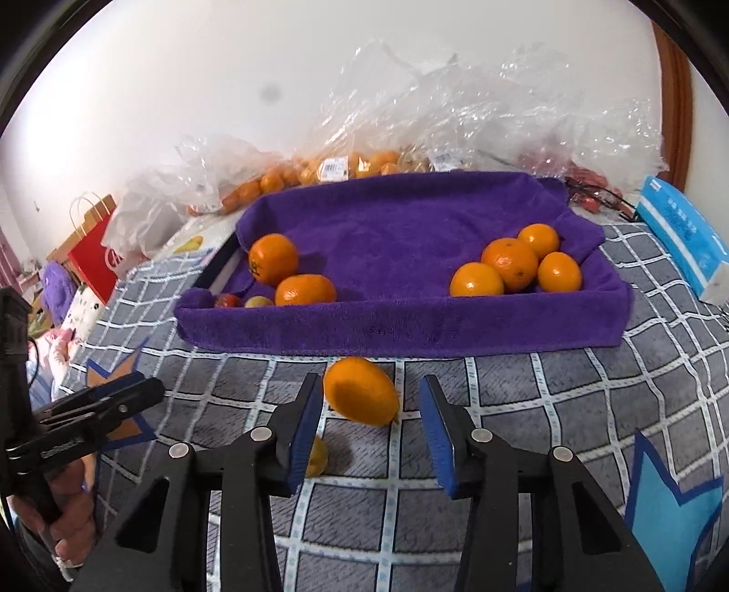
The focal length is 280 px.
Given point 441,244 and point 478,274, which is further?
point 441,244

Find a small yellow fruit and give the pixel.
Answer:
(317,456)

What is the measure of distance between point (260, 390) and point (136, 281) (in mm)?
324

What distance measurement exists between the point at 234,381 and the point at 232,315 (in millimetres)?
45

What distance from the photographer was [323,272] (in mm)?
232

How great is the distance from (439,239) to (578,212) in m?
0.197

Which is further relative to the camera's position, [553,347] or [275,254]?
[275,254]

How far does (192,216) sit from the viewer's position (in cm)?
45.0

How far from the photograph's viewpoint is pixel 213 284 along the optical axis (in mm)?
230

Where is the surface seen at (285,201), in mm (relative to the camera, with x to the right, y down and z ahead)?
(-102, -131, 311)

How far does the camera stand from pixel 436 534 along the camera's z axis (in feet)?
0.299

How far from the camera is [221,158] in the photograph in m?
0.312

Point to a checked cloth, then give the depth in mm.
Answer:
(547, 410), 122 mm

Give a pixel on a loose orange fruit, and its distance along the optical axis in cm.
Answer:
(361, 397), 12.9 cm

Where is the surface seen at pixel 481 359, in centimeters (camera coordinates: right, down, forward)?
(6.6, 2.9, 15.5)

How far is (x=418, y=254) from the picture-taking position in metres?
0.228

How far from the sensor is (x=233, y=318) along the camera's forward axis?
17.0 centimetres

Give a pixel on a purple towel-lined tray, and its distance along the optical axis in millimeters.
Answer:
(401, 328), 154 millimeters

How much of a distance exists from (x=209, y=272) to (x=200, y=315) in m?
0.069

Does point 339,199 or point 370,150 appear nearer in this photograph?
point 339,199

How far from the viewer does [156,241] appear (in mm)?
475
